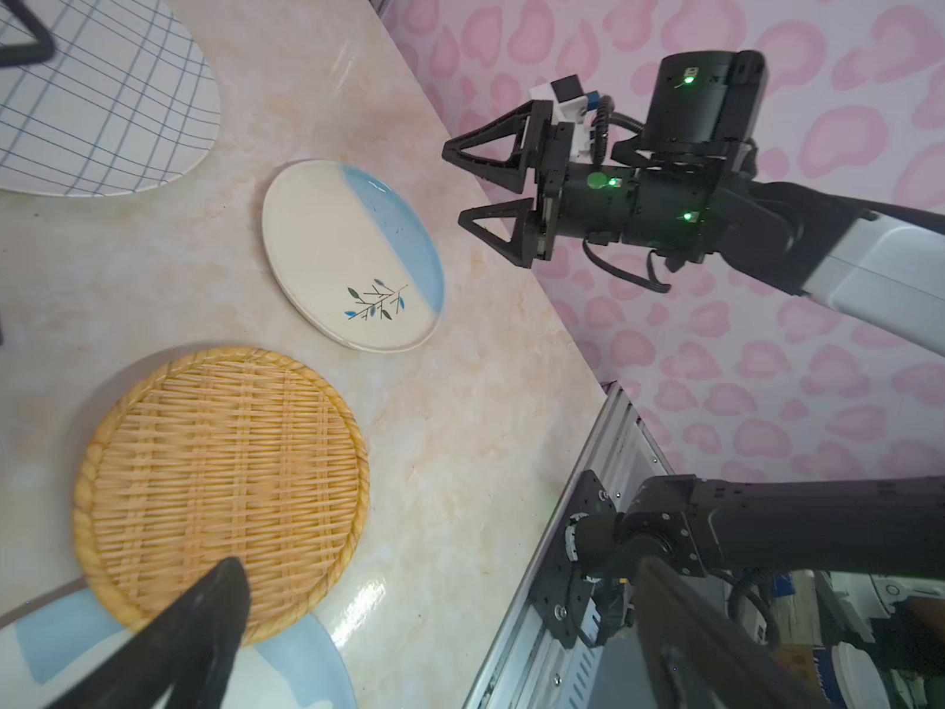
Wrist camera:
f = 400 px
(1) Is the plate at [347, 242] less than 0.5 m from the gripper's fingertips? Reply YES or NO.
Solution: YES
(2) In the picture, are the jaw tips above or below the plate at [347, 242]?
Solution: below
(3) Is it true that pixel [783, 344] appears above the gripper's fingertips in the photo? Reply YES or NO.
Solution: YES
